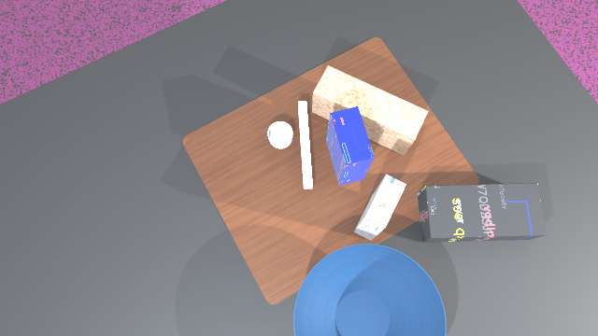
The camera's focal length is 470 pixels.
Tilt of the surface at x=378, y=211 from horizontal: 0°
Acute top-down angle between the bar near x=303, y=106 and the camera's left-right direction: 86°
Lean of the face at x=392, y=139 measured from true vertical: 0°
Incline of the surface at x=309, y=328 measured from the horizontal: 52°
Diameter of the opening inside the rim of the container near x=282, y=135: 34 mm
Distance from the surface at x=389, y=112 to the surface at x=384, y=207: 154 mm
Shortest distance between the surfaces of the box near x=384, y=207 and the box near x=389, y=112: 78 mm
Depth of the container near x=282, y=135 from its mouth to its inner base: 16 mm
